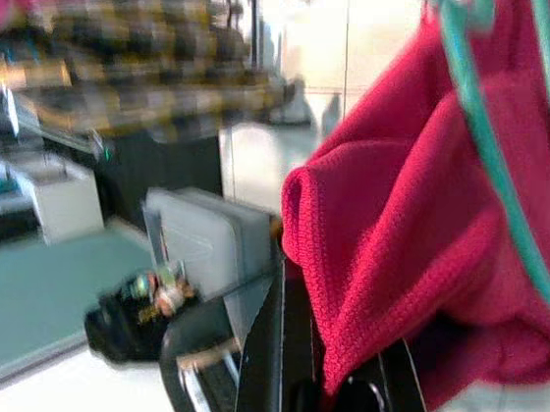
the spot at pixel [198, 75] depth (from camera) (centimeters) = 110.3
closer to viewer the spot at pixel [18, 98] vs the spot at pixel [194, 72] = spot at pixel [18, 98]
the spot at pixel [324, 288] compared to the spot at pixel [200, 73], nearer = spot at pixel [324, 288]
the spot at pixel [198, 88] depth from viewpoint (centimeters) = 108.6
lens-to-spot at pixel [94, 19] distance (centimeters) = 101.4
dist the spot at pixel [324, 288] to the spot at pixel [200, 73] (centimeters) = 113.1
